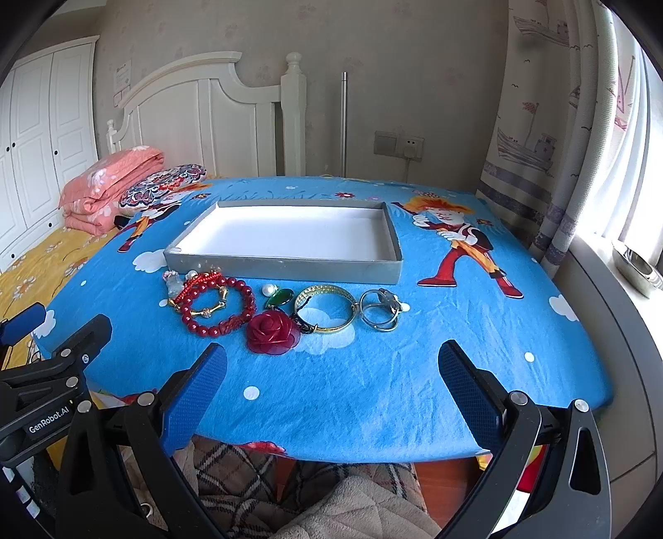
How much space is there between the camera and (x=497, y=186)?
53.1 cm

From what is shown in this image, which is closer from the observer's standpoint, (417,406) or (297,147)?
(417,406)

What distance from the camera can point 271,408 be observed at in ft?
0.56

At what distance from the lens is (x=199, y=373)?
79mm

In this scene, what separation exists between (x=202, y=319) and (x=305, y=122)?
0.89 meters

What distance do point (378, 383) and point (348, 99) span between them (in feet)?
3.03

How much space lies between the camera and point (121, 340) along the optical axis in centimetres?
20.2

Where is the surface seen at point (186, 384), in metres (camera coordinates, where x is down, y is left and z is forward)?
(0.038, 0.050, 0.071)

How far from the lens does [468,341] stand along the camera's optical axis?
0.22 metres

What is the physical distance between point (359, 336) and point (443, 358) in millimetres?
133

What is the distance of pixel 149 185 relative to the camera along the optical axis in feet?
2.35

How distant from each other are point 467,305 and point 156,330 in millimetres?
343

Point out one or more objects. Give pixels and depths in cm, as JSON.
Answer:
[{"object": "blue-clothed table", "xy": [373, 373], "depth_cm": 19.7}, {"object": "empty grey tray", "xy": [290, 265], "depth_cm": 27.5}]

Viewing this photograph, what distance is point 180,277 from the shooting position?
0.947 feet

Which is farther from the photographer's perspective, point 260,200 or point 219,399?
point 260,200

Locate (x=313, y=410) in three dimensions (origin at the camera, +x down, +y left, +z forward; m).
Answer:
(0.101, 0.015, 0.170)

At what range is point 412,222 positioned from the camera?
42.4 centimetres

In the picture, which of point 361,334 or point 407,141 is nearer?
point 361,334
